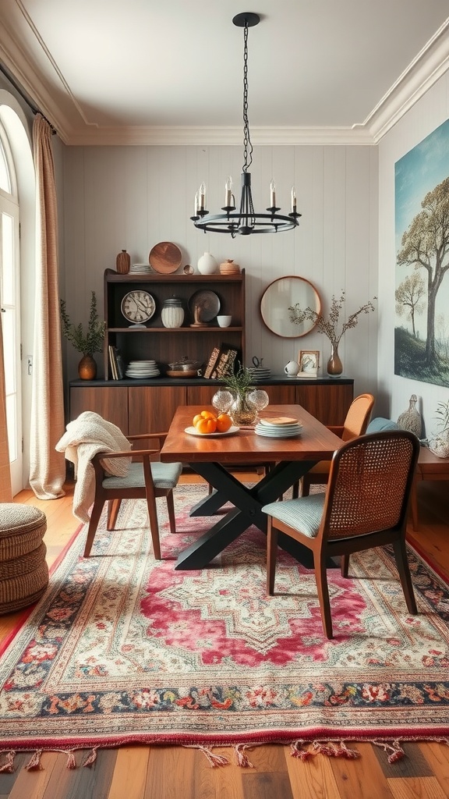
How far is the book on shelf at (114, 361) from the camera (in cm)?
564.8
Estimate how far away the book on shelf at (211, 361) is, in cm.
569.5
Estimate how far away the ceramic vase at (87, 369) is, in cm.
563.7
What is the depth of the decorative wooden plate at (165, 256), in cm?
589.1
